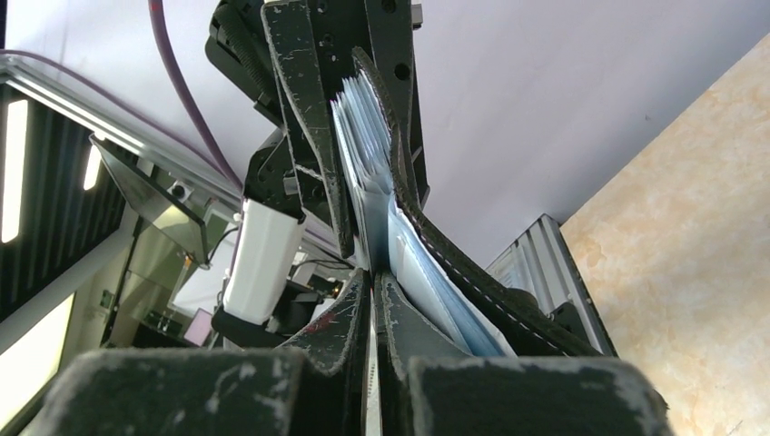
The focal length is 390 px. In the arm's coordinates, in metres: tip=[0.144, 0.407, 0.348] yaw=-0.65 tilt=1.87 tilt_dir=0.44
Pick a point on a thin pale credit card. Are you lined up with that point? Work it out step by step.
Thin pale credit card: at (370, 241)
Where the gripper would land, going straight down: below the picture
Gap right in the picture ≈ 0.013 m
Gap up in the picture ≈ -0.007 m, after correcting for the viewing angle (in raw pixels, the point is above the landing spot)
Picture right, in the arm's axes = (cos(yaw), sin(yaw)) = (cos(-0.65), sin(-0.65)) = (0.796, -0.605)
Picture up, in the arm's axes = (-sin(yaw), cos(yaw)) = (0.605, 0.796)
Move = gap right × picture right + gap up × picture up = 0.013 × (0.796, -0.605) + (-0.007) × (0.605, 0.796) = (0.006, -0.013) m
Goal = tip + move = (0.144, 0.407) + (0.006, -0.013) = (0.150, 0.394) m
Length of the move = √(0.006² + (-0.013)²) = 0.014 m
Lined up (within 0.02 m)? 0.014 < 0.02, so yes
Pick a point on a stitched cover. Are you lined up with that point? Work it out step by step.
Stitched cover: at (436, 245)
Where the gripper would land, going straight down: below the picture
Gap right in the picture ≈ 0.031 m
Gap up in the picture ≈ -0.038 m, after correcting for the viewing angle (in raw pixels, the point is above the landing spot)
Picture right, in the arm's axes = (cos(yaw), sin(yaw)) = (cos(-0.65), sin(-0.65)) = (0.796, -0.605)
Picture up, in the arm's axes = (-sin(yaw), cos(yaw)) = (0.605, 0.796)
Move = gap right × picture right + gap up × picture up = 0.031 × (0.796, -0.605) + (-0.038) × (0.605, 0.796) = (0.002, -0.049) m
Goal = tip + move = (0.144, 0.407) + (0.002, -0.049) = (0.146, 0.358) m
Length of the move = √(0.002² + (-0.049)²) = 0.049 m
Lined up (within 0.02 m)? 0.049 ≥ 0.02, so no
